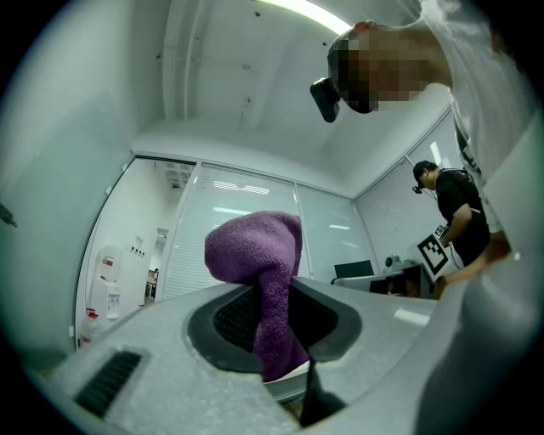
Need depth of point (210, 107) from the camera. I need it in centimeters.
169.6 cm

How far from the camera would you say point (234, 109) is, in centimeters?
178.3 cm

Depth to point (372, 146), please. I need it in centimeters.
176.6 cm

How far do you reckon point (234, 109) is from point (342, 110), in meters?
2.096 m

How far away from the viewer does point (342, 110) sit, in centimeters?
196.6 cm

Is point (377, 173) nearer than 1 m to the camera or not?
No

